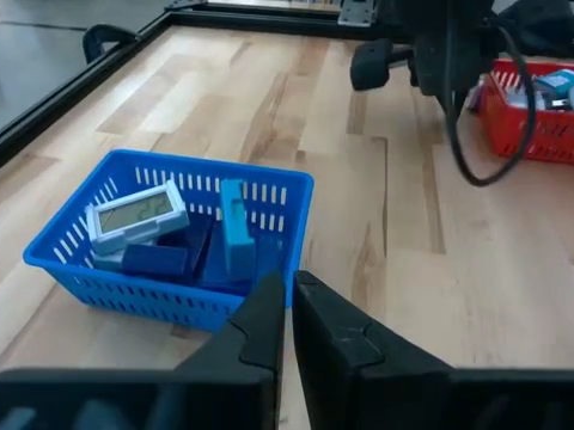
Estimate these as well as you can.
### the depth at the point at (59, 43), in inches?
103.8 in

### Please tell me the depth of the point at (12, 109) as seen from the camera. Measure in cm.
198.2 cm

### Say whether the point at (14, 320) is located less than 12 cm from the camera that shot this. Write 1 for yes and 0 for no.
0

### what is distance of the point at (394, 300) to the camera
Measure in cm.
26.9 cm

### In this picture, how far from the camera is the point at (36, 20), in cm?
292.1 cm

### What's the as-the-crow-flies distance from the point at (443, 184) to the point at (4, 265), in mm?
369 mm

